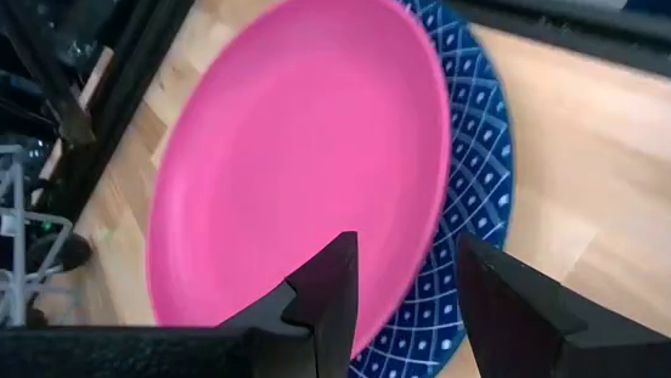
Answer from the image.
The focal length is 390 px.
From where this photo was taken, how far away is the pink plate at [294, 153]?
Roughly 21.2 centimetres from the viewpoint.

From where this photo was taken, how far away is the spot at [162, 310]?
Roughly 21.3 centimetres from the viewpoint.

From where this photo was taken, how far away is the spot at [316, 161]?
Roughly 20.0 centimetres from the viewpoint.

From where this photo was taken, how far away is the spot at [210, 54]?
Roughly 33.0 centimetres from the viewpoint.

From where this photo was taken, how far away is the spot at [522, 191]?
Roughly 14.6 centimetres from the viewpoint.

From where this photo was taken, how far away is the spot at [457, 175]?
Roughly 14.1 centimetres from the viewpoint.

